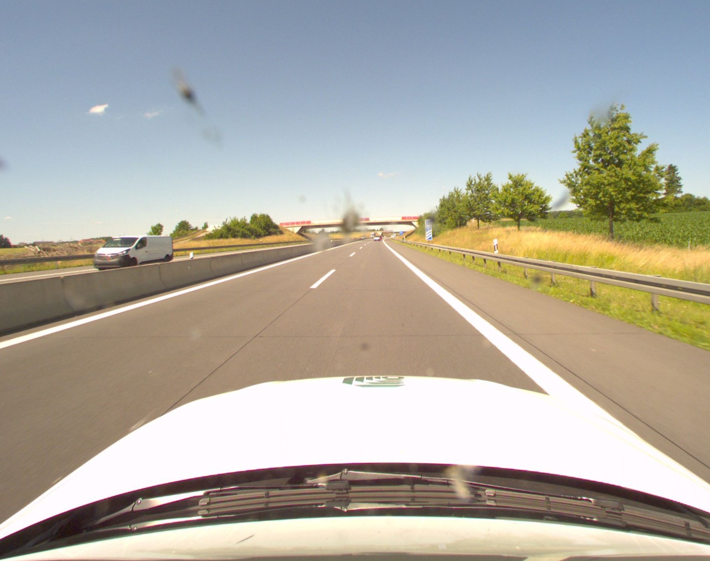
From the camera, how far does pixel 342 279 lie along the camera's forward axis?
44.2ft

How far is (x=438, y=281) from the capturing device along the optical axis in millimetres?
12121

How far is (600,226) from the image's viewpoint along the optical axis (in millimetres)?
42519

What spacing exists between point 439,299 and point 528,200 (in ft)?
85.1

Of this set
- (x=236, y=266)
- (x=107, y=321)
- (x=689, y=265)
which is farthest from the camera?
(x=236, y=266)

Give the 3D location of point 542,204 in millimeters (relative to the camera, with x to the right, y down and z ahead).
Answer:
(17388, -6942, 33751)

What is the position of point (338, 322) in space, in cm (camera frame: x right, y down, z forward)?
(-28, 71, 684)

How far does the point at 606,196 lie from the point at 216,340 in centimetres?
2179

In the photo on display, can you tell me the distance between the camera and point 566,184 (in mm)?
20676

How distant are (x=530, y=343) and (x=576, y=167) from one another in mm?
18893

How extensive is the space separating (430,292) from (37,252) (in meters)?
48.0

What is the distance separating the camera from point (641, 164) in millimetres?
19023

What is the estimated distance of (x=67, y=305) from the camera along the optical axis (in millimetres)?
8206

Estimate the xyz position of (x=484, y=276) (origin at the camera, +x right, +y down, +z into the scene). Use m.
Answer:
(4.59, -0.15, 13.26)

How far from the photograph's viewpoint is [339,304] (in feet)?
28.1

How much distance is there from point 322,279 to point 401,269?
16.1 ft

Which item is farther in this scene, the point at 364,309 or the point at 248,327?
the point at 364,309

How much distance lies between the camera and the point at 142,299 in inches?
392

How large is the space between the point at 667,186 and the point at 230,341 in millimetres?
24208

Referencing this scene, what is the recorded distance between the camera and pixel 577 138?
2104 centimetres

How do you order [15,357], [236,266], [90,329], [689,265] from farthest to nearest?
1. [236,266]
2. [689,265]
3. [90,329]
4. [15,357]

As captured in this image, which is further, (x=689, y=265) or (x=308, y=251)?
(x=308, y=251)

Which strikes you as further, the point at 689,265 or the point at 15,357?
the point at 689,265
